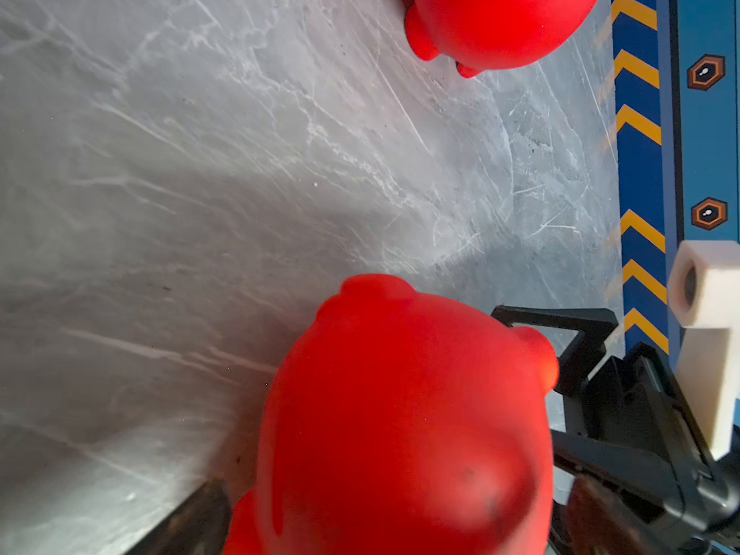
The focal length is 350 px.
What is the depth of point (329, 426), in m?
0.09
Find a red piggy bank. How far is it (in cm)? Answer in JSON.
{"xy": [494, 28], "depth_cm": 17.7}
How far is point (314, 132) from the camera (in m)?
0.17
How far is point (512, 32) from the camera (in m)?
0.18
